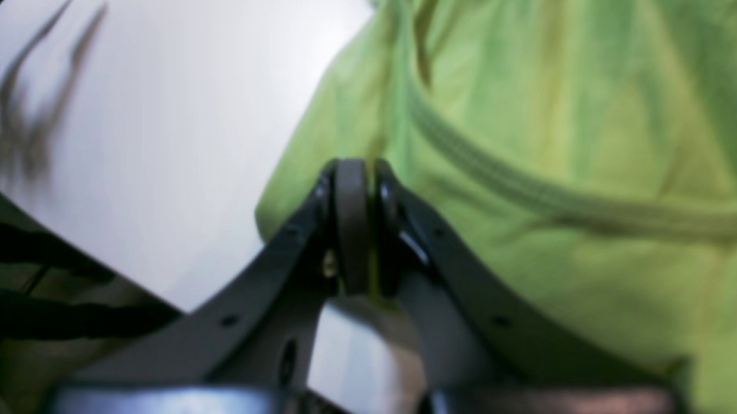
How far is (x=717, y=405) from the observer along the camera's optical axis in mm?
100

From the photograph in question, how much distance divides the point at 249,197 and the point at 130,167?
0.084 meters

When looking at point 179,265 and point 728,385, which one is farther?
point 179,265

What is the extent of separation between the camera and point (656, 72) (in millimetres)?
128

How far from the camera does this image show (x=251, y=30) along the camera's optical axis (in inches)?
7.46

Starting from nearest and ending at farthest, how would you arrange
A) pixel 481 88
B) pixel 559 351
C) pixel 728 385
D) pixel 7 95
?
pixel 559 351 → pixel 728 385 → pixel 481 88 → pixel 7 95

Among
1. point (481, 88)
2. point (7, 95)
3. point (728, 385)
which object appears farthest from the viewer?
point (7, 95)

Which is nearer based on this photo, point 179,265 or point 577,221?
point 577,221

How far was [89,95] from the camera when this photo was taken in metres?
0.212

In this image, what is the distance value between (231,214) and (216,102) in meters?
0.067

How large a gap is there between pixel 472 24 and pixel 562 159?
0.255 ft

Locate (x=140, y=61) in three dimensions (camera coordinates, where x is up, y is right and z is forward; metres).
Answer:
(0.093, -0.146, 0.207)

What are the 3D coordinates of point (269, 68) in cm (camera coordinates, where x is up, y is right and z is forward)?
(7.7, -5.4, 18.0)

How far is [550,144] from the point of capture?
135 millimetres

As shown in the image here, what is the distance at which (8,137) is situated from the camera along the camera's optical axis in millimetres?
224

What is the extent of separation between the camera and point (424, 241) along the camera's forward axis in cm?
7.8

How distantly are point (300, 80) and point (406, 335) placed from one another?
0.136 meters

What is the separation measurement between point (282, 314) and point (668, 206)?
0.449ft

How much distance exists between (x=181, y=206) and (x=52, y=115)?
0.447ft

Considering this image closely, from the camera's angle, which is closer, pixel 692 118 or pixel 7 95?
pixel 692 118

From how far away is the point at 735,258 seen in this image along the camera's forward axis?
110mm

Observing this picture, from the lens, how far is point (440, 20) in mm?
159

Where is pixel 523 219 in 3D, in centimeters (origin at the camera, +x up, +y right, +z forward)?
(-0.5, 5.8, 12.2)
